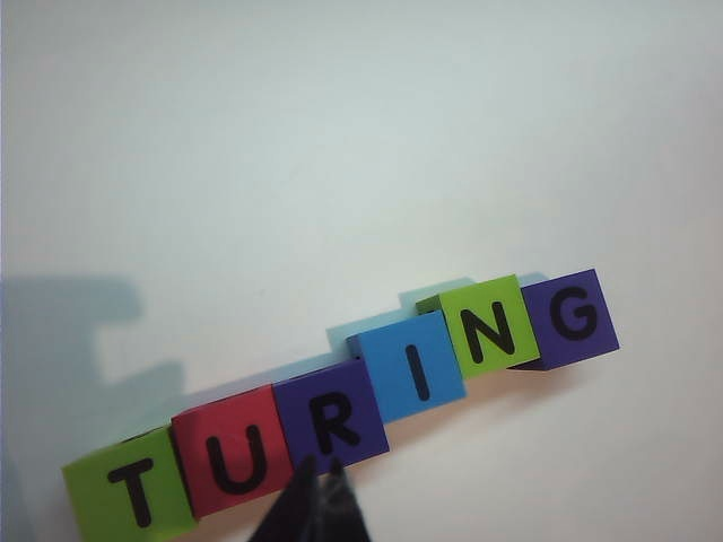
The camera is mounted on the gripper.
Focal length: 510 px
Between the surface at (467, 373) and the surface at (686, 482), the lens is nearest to the surface at (467, 373).
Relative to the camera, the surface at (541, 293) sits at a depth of 0.301 m.
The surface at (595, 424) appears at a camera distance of 0.347 m.
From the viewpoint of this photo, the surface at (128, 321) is 0.307 m away.
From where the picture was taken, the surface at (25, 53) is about 0.322 m away.
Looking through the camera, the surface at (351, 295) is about 0.333 m away.
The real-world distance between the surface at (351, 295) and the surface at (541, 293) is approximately 0.117 m.
